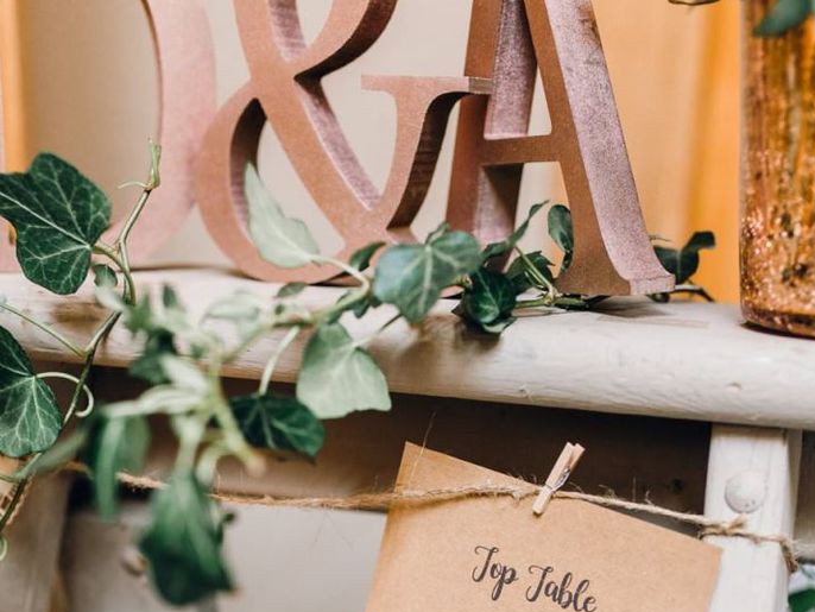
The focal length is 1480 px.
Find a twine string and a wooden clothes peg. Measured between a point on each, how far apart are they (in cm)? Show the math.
Twine string: at (481, 492), depth ≈ 61.0 cm
Wooden clothes peg: at (557, 475), depth ≈ 59.9 cm
Difference across the image ≈ 3.1 cm
Depth difference = 61.0 - 59.9 = 1.1 cm
Total distance = √(difference across the image² + depth difference²) = √(3.1² + 1.1²) = 3.3 cm
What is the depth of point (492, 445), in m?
0.669
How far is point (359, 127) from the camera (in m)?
0.897
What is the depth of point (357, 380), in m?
0.551
